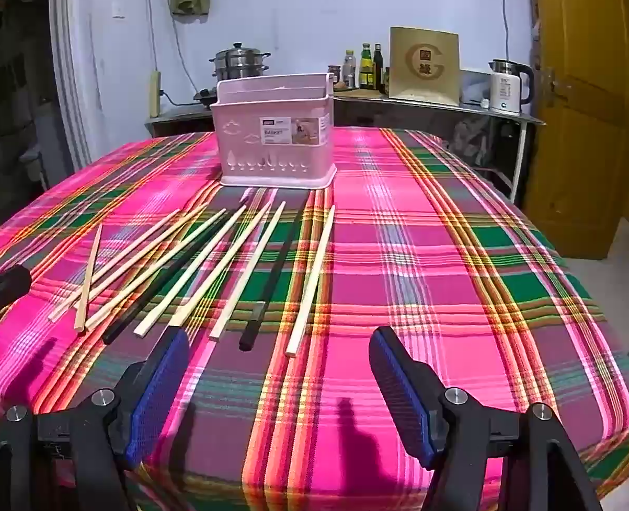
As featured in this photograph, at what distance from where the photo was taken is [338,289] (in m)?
0.230

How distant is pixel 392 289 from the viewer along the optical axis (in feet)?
0.752

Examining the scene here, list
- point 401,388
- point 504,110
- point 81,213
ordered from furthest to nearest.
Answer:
point 504,110, point 81,213, point 401,388

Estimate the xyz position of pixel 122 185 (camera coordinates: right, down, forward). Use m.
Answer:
(-0.306, -0.114, 0.443)

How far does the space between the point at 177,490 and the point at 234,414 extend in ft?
0.175

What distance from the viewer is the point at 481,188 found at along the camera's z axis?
386 millimetres

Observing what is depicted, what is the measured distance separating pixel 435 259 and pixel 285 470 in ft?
0.656

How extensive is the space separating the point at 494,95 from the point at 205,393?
1.473 m

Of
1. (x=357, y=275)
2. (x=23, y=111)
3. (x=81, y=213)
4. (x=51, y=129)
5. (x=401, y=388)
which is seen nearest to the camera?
(x=401, y=388)

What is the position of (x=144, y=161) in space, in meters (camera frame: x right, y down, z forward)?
(-0.332, -0.187, 0.553)

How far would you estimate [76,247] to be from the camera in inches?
11.18

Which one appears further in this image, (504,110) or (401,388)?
(504,110)

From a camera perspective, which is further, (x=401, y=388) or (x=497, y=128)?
(x=497, y=128)

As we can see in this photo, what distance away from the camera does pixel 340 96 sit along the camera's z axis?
117.9cm

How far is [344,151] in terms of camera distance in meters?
0.532

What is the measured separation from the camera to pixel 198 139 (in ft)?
2.197

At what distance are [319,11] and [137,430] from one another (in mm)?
1853

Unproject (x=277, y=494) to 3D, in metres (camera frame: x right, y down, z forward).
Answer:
(-0.013, 0.107, 0.115)

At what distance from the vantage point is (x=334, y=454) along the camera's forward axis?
0.129 metres

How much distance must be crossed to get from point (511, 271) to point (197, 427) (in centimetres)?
25.9

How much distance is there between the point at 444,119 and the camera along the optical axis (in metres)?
1.485

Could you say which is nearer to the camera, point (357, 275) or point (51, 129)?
point (357, 275)

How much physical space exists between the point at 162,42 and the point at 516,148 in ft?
6.037
